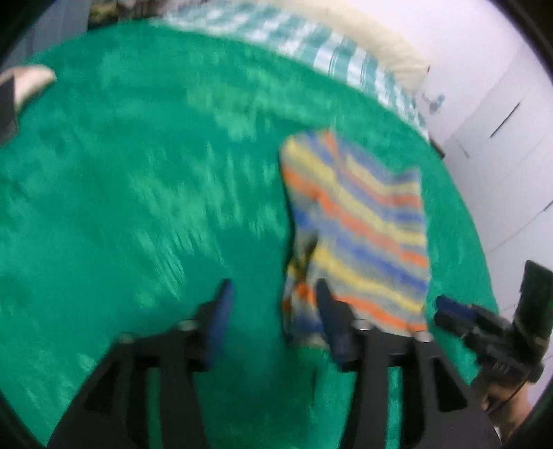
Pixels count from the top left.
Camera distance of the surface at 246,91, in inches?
Roughly 12.0 in.

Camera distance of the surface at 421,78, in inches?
Roughly 38.2 in.

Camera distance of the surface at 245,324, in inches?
Roughly 5.6 in.

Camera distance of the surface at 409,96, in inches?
Roughly 42.6 in.

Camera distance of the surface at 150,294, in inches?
Roughly 4.9 in.

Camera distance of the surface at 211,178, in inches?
Roughly 7.5 in.

